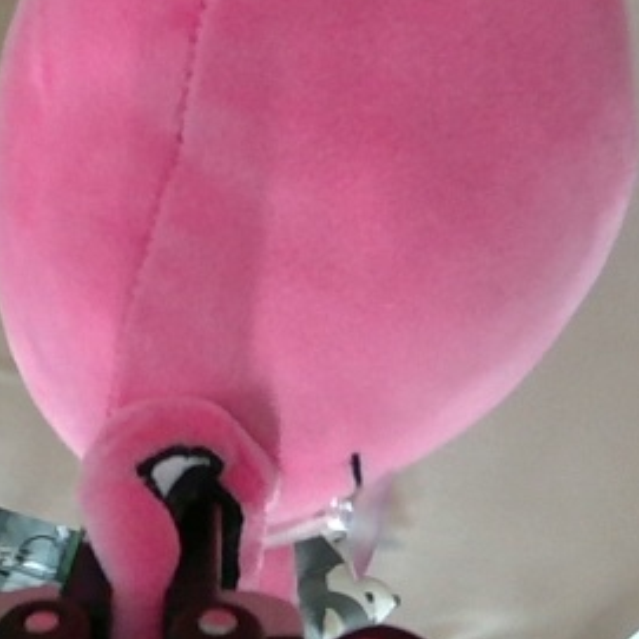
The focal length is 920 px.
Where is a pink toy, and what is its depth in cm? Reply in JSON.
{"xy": [310, 142], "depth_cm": 16.1}
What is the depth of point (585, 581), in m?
1.134
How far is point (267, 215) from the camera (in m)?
0.161
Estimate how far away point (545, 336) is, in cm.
18.4
